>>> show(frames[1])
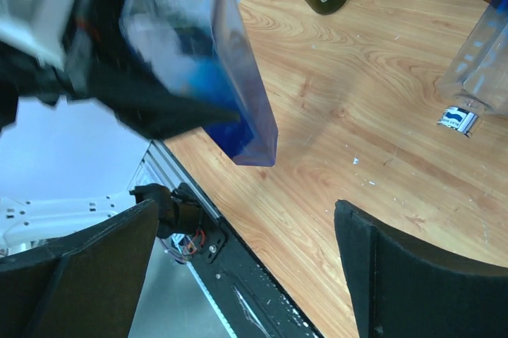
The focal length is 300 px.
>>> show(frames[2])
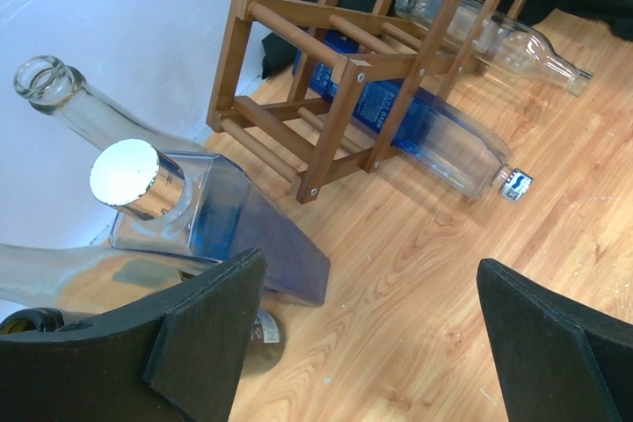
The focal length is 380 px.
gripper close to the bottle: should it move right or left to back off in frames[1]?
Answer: Left.
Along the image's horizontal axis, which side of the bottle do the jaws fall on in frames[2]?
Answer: Right.
